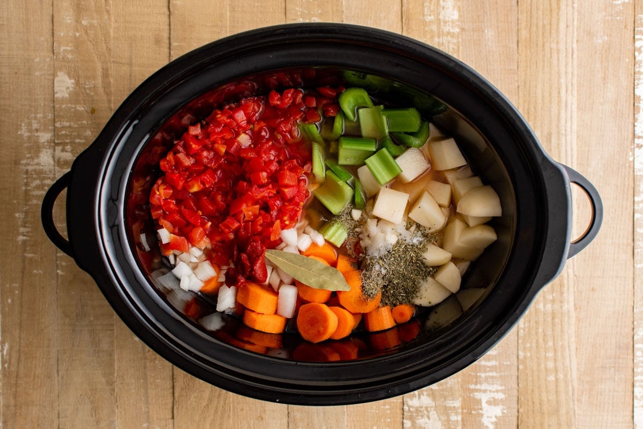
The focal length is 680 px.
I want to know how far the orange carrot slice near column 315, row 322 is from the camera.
Estimated at 520 millimeters.
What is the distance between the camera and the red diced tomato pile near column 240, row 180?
532 millimeters or so.
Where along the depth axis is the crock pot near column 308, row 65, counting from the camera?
Its depth is about 474 millimeters.
